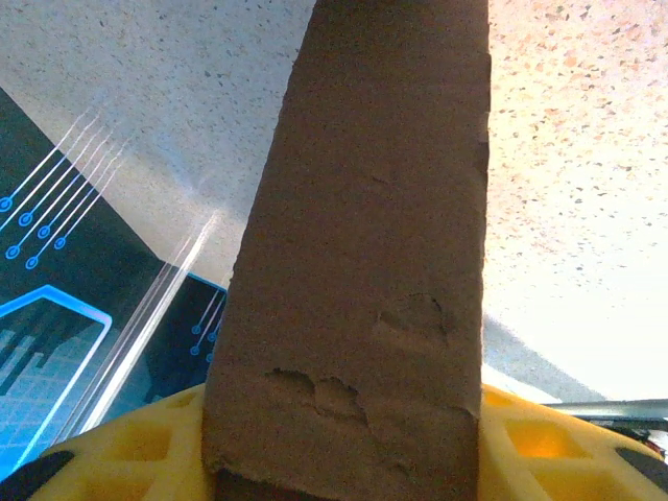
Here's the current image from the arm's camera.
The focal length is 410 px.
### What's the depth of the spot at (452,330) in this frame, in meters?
It's roughly 0.076 m from the lens.

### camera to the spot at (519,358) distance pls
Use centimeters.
Somewhere near 46.0 cm.

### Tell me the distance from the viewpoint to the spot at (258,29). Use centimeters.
Roughly 19.6 cm.

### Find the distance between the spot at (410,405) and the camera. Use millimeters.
That's 72 mm.

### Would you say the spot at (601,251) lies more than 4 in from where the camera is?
Yep.

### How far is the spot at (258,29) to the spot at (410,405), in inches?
I get 7.5 in.

